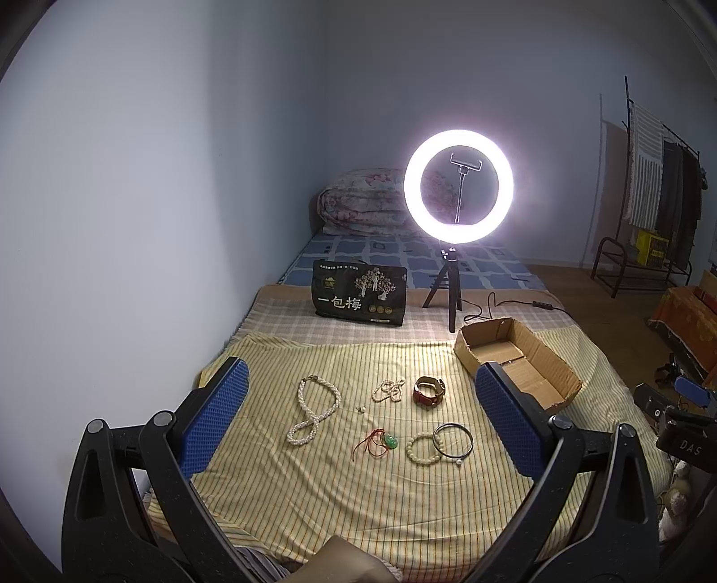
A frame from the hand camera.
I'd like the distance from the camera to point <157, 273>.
37.7 centimetres
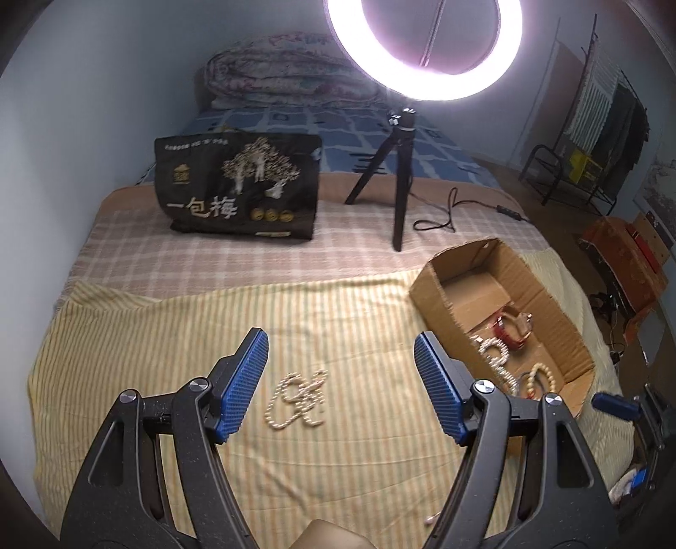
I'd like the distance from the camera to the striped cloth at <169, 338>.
23.5 centimetres
